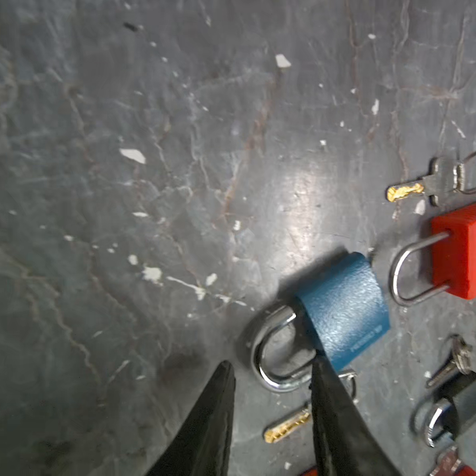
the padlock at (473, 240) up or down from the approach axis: up
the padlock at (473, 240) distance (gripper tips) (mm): 113
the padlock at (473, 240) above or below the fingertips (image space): above
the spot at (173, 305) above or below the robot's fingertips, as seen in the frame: above
